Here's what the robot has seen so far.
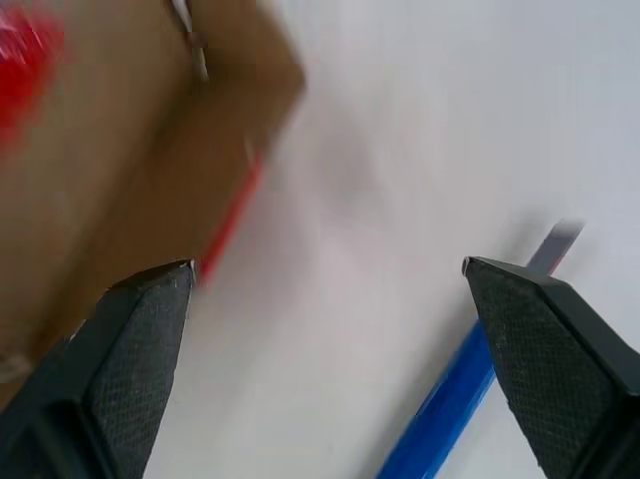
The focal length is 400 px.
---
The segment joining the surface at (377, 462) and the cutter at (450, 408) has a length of 34mm.
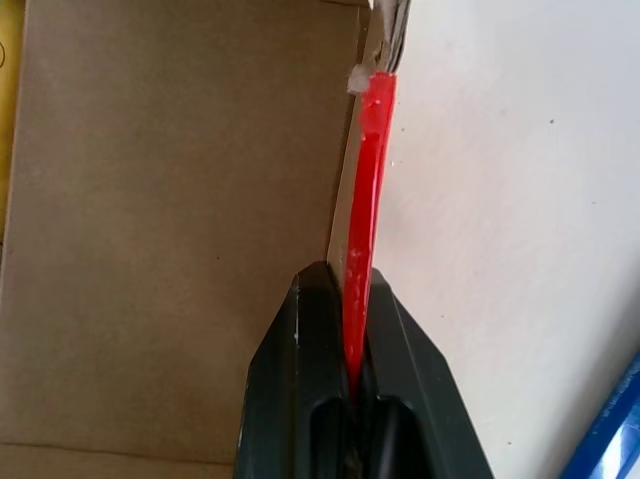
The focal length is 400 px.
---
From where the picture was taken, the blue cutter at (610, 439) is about 140mm away.
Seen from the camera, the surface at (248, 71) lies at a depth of 122mm.
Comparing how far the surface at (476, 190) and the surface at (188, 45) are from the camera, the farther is the surface at (476, 190).
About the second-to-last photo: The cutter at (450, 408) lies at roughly 150mm from the camera.
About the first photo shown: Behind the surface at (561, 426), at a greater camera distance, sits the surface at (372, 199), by 106mm.
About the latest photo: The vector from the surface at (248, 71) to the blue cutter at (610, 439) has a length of 177mm.
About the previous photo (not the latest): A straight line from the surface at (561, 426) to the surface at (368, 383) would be 95mm long.
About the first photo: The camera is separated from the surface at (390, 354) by 158mm.
